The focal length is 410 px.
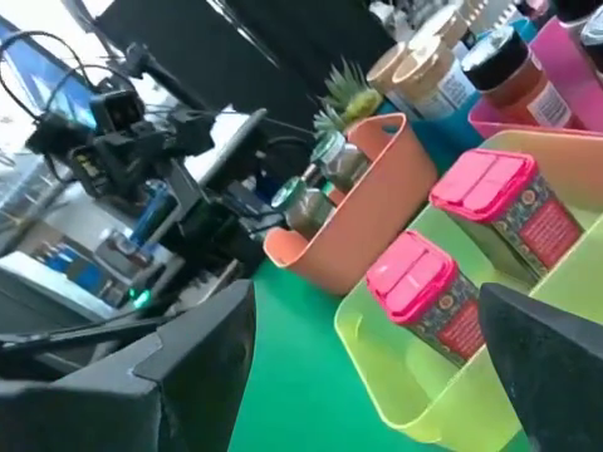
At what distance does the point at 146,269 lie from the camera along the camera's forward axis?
1.174 metres

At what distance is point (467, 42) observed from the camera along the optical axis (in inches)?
16.27

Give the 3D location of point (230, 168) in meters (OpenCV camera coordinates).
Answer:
(-0.182, -0.149, 1.081)

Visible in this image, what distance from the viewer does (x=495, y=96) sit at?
0.299 m

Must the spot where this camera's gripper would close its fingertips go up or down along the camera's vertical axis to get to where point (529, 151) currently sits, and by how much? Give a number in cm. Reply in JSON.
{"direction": "up", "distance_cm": 7.1}

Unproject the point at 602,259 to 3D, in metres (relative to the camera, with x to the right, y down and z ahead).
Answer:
(0.142, 0.016, 0.181)

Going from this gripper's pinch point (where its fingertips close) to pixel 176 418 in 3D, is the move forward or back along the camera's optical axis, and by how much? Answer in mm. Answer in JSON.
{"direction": "back", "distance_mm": 43}

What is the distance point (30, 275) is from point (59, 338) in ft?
11.994

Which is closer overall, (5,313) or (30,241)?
(5,313)

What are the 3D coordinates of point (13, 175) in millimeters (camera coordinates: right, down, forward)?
(-2620, -463, 3900)

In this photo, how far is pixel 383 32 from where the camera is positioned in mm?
2274

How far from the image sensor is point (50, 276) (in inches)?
154.08

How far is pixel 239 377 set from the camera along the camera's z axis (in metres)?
0.093

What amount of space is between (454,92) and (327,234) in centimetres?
18.5

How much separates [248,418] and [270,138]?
92.6 cm

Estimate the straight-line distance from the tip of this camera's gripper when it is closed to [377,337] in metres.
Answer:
0.207

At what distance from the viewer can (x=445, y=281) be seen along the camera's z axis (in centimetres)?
20.8

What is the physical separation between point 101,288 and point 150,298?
3636 millimetres

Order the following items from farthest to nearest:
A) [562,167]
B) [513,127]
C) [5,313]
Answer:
1. [5,313]
2. [513,127]
3. [562,167]

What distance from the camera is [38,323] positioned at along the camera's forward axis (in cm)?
318.0

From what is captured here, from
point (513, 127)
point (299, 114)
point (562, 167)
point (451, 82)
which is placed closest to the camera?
point (562, 167)

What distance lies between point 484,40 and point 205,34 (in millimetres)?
2153

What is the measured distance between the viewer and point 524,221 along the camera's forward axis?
219 millimetres

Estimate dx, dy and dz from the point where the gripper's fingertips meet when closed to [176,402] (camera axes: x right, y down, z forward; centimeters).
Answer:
(-3.8, 0.8, -4.3)

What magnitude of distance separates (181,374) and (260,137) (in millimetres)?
1106

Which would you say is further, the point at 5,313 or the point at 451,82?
the point at 5,313

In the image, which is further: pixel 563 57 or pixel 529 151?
pixel 563 57
